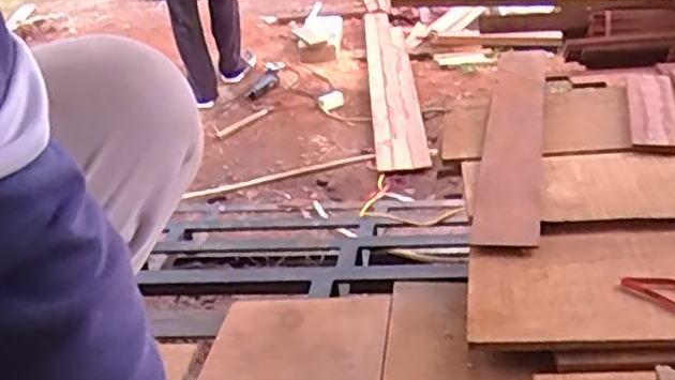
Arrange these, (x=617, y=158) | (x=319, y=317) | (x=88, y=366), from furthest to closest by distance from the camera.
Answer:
1. (x=617, y=158)
2. (x=319, y=317)
3. (x=88, y=366)

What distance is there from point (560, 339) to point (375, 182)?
170.9 cm

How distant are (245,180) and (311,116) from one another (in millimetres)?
453

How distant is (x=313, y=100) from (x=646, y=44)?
1744 millimetres

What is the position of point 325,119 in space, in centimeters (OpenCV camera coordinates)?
(-4.9, -28.1, 278.1)

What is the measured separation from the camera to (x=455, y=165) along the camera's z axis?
1.013 meters

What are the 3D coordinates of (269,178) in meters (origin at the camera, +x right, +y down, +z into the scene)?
(-0.239, -0.042, 2.477)

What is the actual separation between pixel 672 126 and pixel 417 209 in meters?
1.173

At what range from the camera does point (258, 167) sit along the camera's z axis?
2.545m

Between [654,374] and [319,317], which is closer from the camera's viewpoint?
[654,374]

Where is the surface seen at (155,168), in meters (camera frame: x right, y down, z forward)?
(-0.113, -0.013, 0.443)

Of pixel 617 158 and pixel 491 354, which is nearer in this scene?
pixel 491 354

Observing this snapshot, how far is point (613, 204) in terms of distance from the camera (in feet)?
2.719

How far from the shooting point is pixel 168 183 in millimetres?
452

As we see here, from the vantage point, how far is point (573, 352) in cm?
66.4

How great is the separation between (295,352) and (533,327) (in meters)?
0.249

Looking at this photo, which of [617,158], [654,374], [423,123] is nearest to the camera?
[654,374]

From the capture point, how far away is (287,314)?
80.1 centimetres

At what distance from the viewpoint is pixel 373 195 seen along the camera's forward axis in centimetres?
228.6

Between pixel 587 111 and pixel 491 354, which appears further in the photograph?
pixel 587 111

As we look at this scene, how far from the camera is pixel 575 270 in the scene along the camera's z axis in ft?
2.480

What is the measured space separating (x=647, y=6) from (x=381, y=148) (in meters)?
1.241

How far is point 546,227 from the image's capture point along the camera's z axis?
2.710 feet
